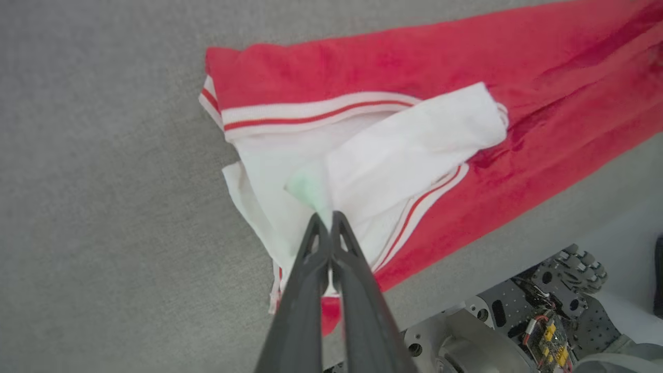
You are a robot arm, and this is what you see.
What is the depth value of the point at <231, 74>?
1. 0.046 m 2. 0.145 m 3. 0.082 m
2

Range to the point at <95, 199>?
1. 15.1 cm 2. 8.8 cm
1

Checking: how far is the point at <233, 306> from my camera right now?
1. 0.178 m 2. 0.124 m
1

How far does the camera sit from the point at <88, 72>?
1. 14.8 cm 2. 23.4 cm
1

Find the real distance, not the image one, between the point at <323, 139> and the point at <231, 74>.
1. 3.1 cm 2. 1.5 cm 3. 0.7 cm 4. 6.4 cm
4

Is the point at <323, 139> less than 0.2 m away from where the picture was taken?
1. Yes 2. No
1

